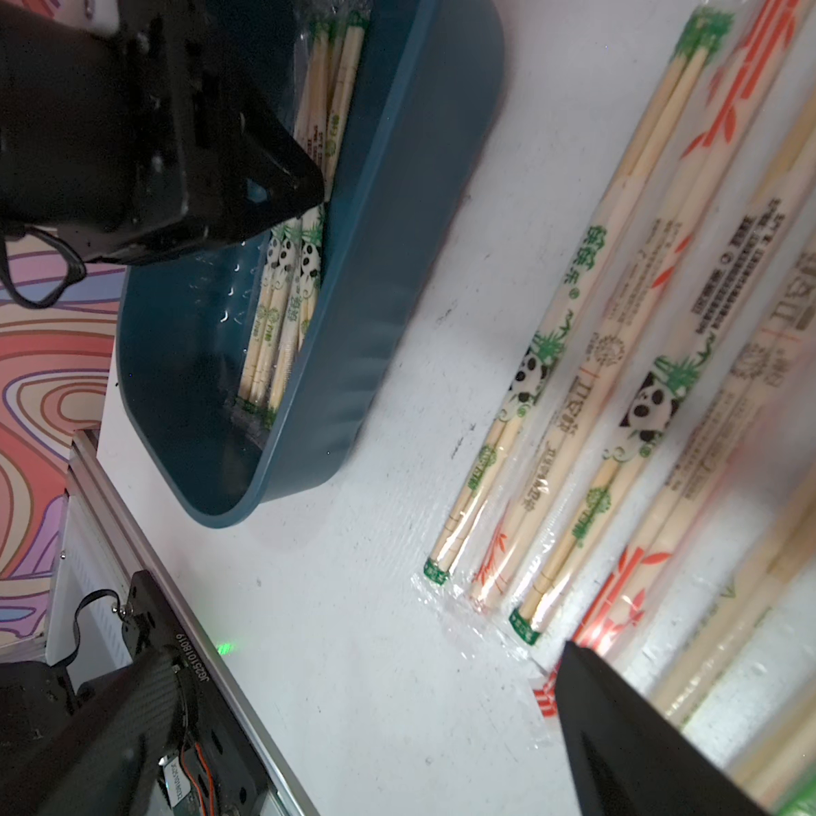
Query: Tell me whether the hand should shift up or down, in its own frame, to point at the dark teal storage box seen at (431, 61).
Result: up
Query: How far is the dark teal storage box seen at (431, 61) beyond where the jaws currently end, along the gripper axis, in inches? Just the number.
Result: 4.3
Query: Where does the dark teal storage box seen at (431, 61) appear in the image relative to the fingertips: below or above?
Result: above
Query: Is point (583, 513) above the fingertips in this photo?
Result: yes
